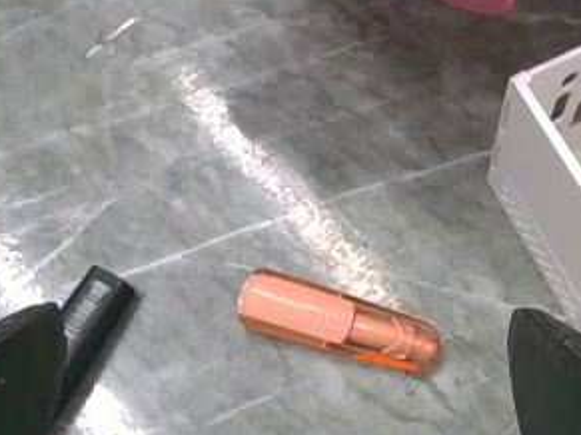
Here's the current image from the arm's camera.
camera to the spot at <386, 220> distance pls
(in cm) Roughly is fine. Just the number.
35
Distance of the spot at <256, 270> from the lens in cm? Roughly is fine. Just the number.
34
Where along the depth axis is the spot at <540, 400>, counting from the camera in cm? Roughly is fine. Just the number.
13
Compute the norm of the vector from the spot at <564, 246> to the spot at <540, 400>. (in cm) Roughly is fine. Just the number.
18
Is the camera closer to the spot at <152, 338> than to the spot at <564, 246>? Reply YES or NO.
NO
